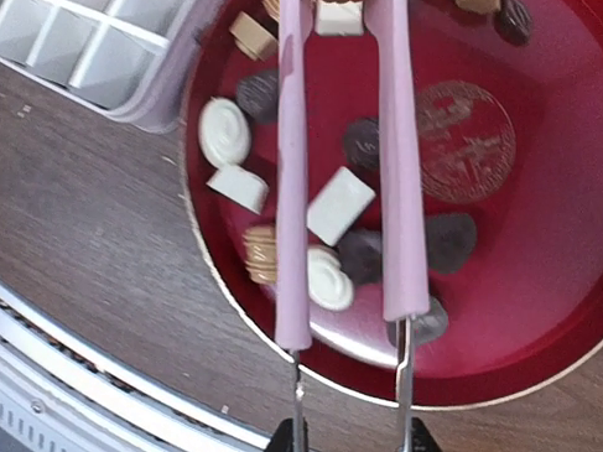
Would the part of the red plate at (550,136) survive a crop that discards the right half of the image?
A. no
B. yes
A
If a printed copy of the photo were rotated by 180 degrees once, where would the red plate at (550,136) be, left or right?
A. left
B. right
A
